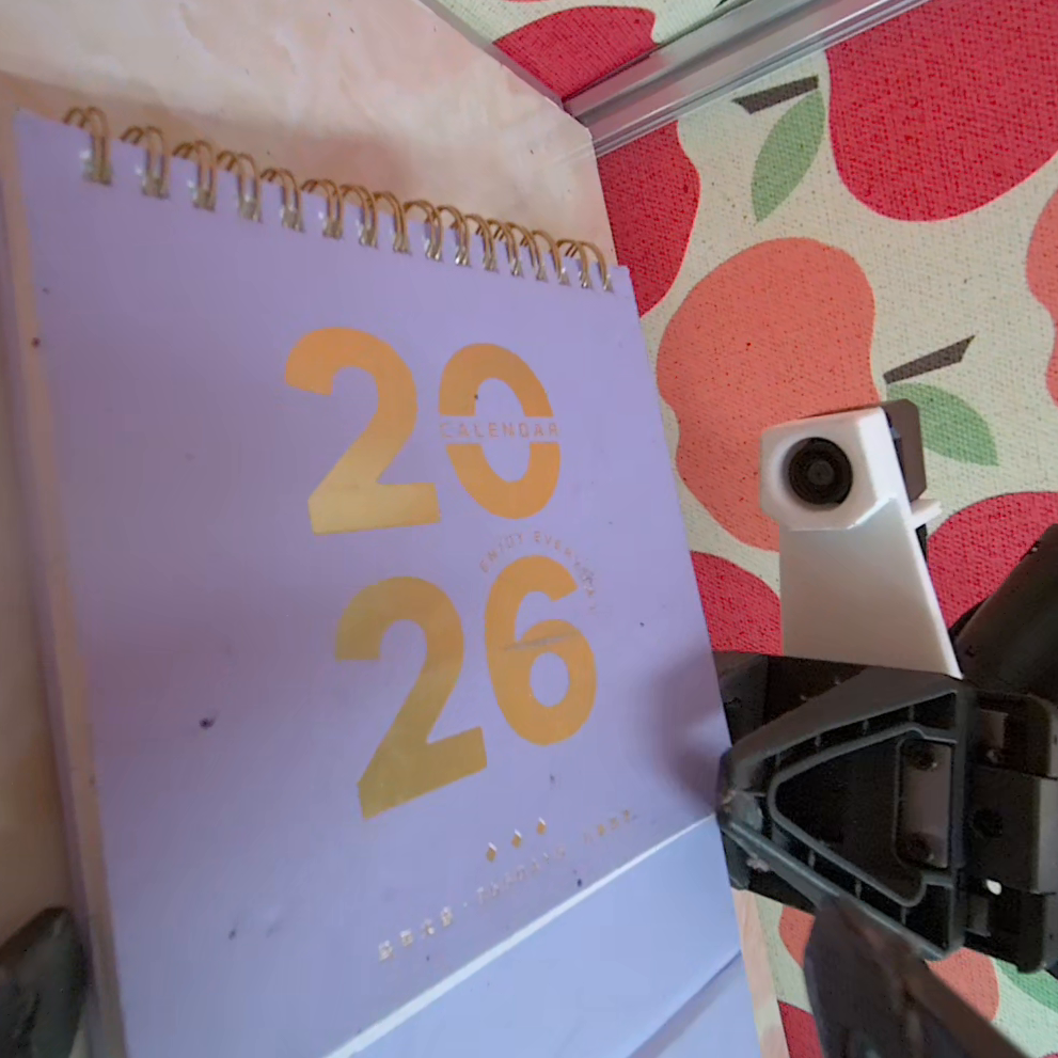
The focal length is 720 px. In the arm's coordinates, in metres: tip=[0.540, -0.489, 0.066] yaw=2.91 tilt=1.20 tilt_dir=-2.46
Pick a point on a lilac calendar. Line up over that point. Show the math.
Lilac calendar: pixel (393, 717)
Going straight down, the gripper lands at: (318, 922)
Offset right in the picture ~ 0.011 m
Offset up in the picture ~ 0.029 m
Picture right, in the arm's axes = (cos(yaw), sin(yaw)) = (cos(2.91), sin(2.91)) = (-0.973, 0.230)
Picture up, in the arm's axes = (-sin(yaw), cos(yaw)) = (-0.230, -0.973)
Move = offset right * picture right + offset up * picture up = 0.011 * (-0.973, 0.230) + 0.029 * (-0.230, -0.973) = (-0.017, -0.026) m
New position = tip + move = (0.540, -0.489) + (-0.017, -0.026) = (0.523, -0.515) m
Length of the move = sqrt((-0.017)**2 + (-0.026)**2) = 0.031 m
Lined up to begin with (within 0.02 m)? 0.031 >= 0.02, so no
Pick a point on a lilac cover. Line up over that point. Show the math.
Lilac cover: pixel (265, 886)
Going straight down, the gripper lands at: (318, 922)
Offset right in the picture ~ -0.009 m
Offset up in the picture ~ 0.005 m
Picture right, in the arm's axes = (cos(yaw), sin(yaw)) = (cos(2.91), sin(2.91)) = (-0.973, 0.230)
Picture up, in the arm's axes = (-sin(yaw), cos(yaw)) = (-0.230, -0.973)
Move = offset right * picture right + offset up * picture up = -0.009 * (-0.973, 0.230) + 0.005 * (-0.230, -0.973) = (0.008, -0.007) m
New position = tip + move = (0.540, -0.489) + (0.008, -0.007) = (0.548, -0.496) m
Length of the move = sqrt(0.008**2 + (-0.007)**2) = 0.011 m
Lined up to begin with (within 0.02 m)? 0.011 < 0.02, so yes
